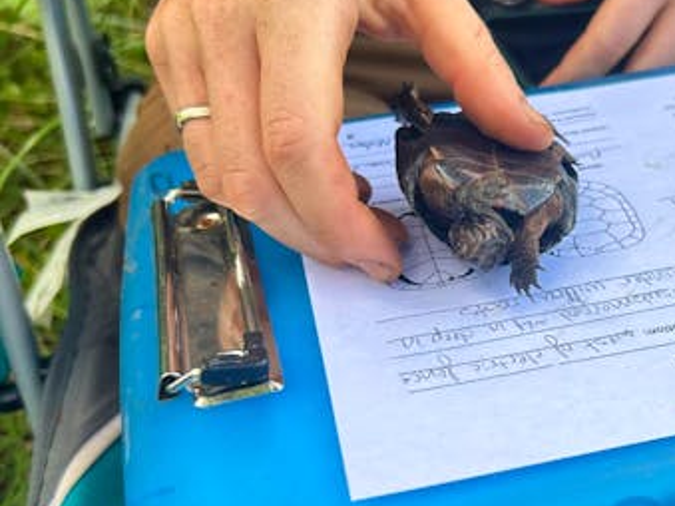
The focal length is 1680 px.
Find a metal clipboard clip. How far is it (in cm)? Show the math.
Location: (210, 303)
Edges: (186, 184), (229, 399)
Size in pixels = √((229 − 186)² + (399 − 184)²) = 219 px
Real size ≈ 8.5 cm
Distance = focal length × real size ÷ size in pixels = 1680 × 8.5 ÷ 219 = 65.2 cm
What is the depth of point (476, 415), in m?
0.60
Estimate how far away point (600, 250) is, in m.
0.68
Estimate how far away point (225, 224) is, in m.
0.70
